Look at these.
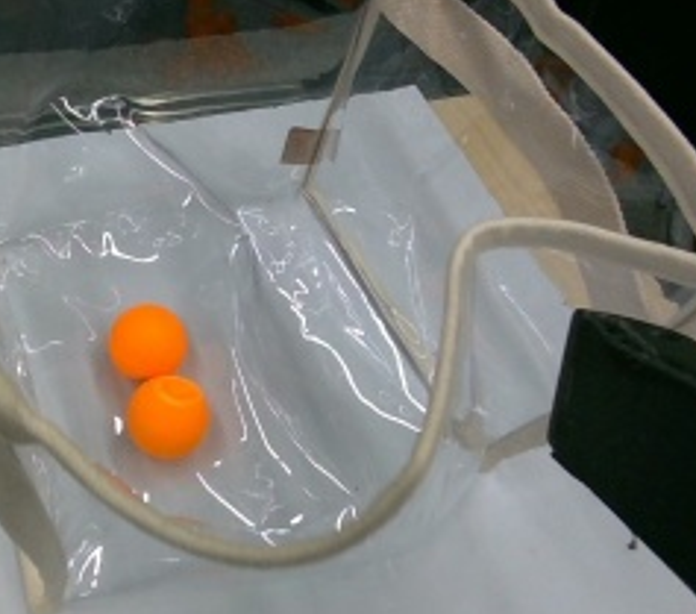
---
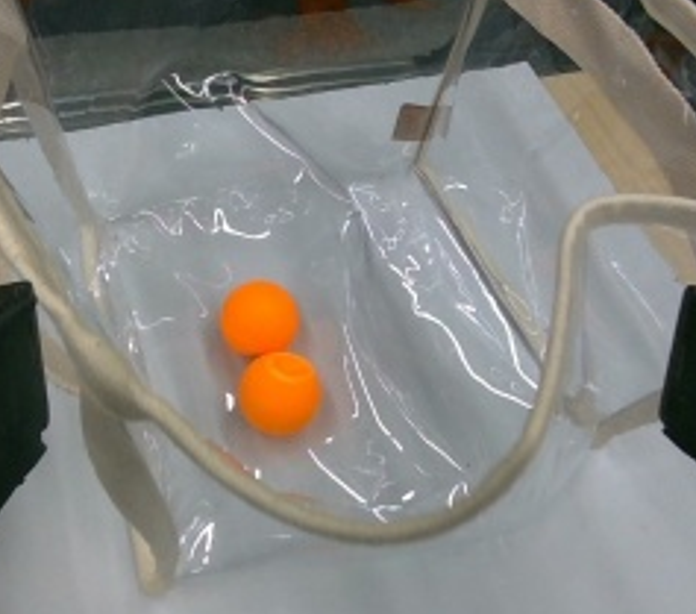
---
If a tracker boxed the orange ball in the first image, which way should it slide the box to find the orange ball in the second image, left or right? Right
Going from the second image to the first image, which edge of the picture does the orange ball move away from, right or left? Right
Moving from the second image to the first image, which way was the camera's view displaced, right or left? Right
